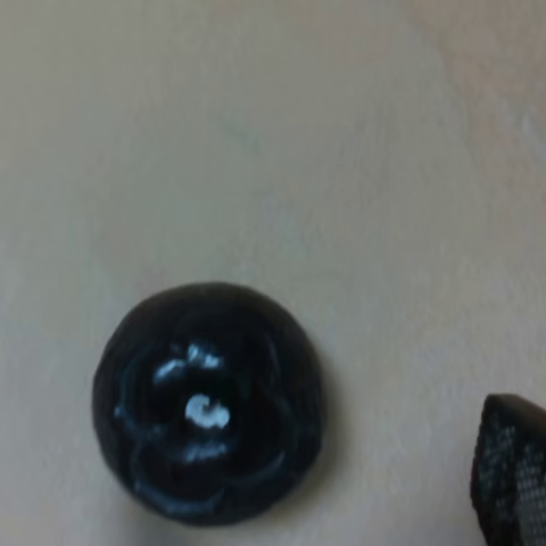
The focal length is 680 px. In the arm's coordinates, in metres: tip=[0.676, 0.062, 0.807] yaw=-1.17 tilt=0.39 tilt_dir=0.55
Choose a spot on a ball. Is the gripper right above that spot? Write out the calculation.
Ball: pixel (209, 403)
Where the gripper would land: (217, 414)
Offset right in the picture ~ -0.002 m
Offset up in the picture ~ 0.003 m
Picture right, in the arm's axes = (cos(yaw), sin(yaw)) = (cos(-1.17), sin(-1.17)) = (0.390, -0.921)
Picture up, in the arm's axes = (-sin(yaw), cos(yaw)) = (0.921, 0.390)
Move = offset right * picture right + offset up * picture up = -0.002 * (0.390, -0.921) + 0.003 * (0.921, 0.390) = (0.002, 0.003) m
Goal = tip + move = (0.676, 0.062) + (0.002, 0.003) = (0.678, 0.065) m
Length of the move = sqrt(0.002**2 + 0.003**2) = 0.004 m
Lined up (within 0.02 m)? 0.004 < 0.02, so yes
